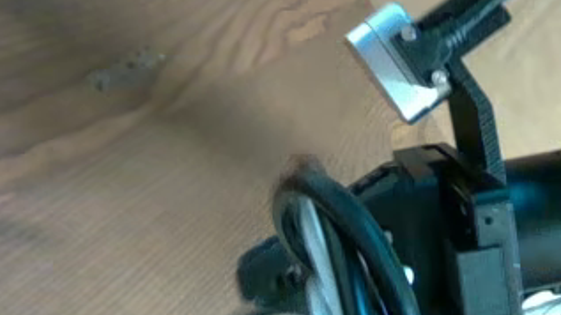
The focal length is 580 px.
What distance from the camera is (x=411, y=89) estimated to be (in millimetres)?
207

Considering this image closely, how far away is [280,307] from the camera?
238 mm

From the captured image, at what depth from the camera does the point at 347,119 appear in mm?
709

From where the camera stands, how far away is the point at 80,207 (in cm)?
40.7

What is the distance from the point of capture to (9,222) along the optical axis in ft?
1.220

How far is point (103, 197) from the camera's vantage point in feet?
1.390

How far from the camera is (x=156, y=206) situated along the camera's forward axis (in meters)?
0.452

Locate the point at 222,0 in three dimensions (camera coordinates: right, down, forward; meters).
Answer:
(-0.055, -0.157, 0.612)

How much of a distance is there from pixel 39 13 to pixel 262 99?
0.216 meters

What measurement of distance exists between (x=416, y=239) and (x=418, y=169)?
0.031 m

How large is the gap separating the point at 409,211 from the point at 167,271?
0.269 meters

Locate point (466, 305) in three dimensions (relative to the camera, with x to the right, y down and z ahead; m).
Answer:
(0.062, 0.050, 0.184)

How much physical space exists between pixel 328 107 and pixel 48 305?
40.2cm

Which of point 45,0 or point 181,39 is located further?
point 181,39

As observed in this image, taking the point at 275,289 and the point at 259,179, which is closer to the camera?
the point at 275,289

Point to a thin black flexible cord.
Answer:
(377, 296)

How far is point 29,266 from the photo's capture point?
369 mm

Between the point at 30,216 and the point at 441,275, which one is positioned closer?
the point at 441,275
